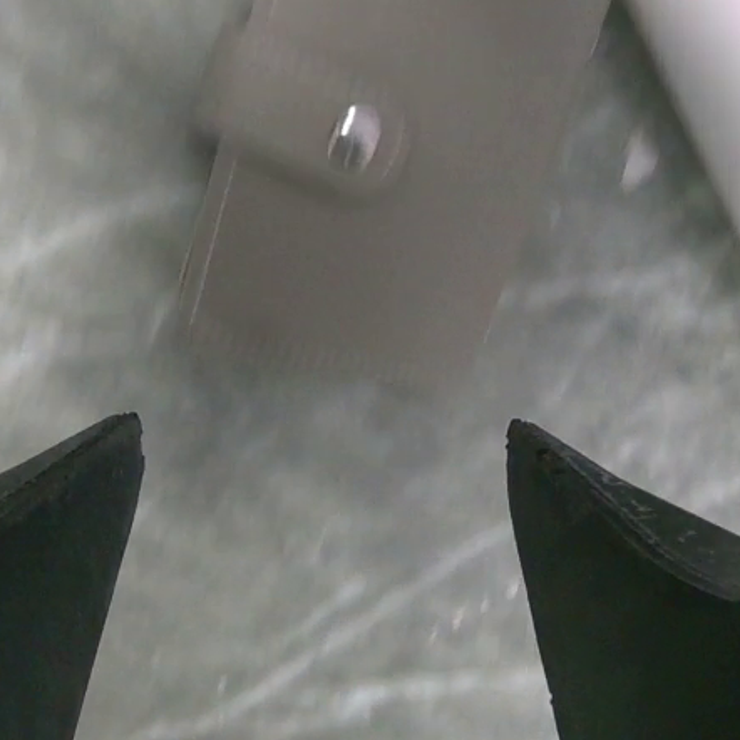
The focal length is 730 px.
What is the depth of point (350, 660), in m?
0.225
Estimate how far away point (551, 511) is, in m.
0.116
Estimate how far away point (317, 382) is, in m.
0.190
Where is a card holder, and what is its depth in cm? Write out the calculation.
Pixel: (390, 92)
Edges: (204, 84), (544, 197)
Size in the image = √((544 - 204)² + (197 - 84)²) = 358 px
True size ≈ 8.3 cm
Distance from the camera = focal length · true size / size in the image = 730 · 8.3 / 358 = 16.9 cm
